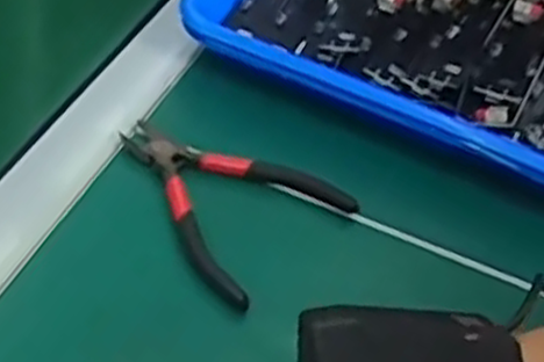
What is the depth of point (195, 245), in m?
0.441
